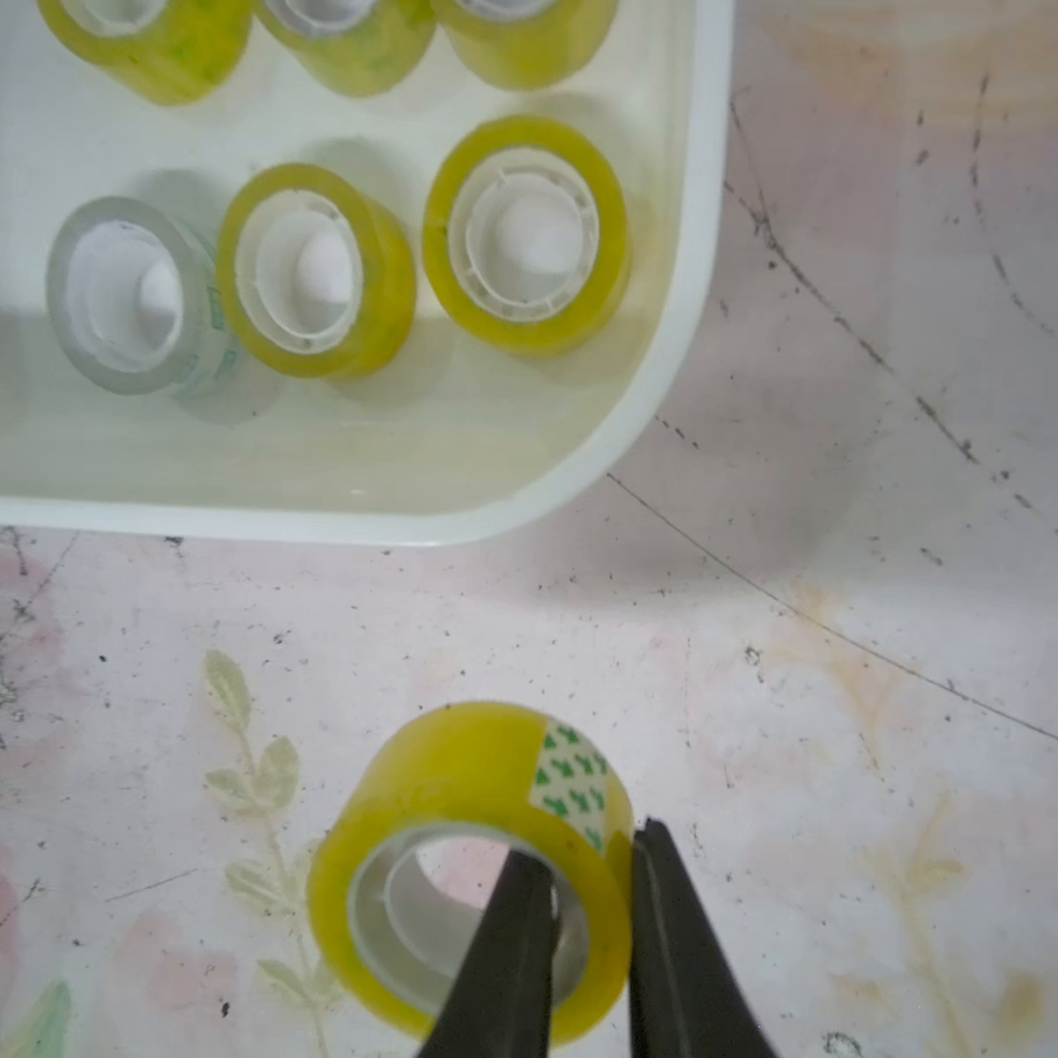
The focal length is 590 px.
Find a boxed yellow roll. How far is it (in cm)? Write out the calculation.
Location: (525, 41)
Endpoints: (453, 45), (600, 45)
Size in pixels = 600 − 453 = 147 px
True size ≈ 3.5 cm
Distance = focal length × true size ÷ size in pixels = 590 × 3.5 ÷ 147 = 14.0 cm
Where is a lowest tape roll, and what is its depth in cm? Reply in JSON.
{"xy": [483, 769], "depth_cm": 7.5}
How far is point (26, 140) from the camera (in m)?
0.175
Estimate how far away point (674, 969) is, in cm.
5.8
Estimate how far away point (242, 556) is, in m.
0.183
